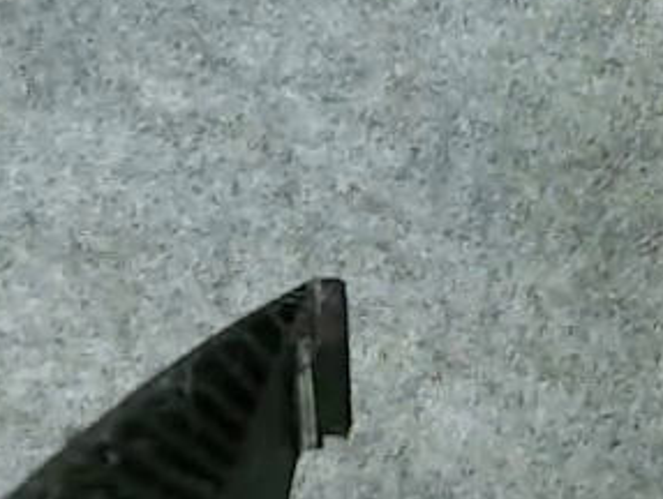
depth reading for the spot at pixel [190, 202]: 20.1 centimeters
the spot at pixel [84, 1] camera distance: 19.3 centimeters
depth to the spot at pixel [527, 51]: 20.3 centimeters
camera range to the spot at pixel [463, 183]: 20.6 centimeters
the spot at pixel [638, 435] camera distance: 21.9 centimeters
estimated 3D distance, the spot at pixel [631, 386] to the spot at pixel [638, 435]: 1.0 centimeters
